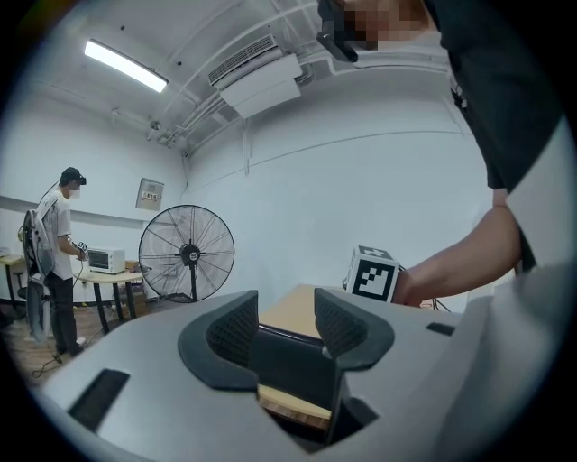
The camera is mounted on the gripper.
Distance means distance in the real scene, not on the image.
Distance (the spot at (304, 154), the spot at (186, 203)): 2.52 m
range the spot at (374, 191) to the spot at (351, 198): 0.22 m
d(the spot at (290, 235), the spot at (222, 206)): 1.19 m
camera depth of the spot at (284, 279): 1.38 m
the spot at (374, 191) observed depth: 1.09 m
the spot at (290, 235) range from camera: 1.40 m
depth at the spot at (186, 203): 2.43 m
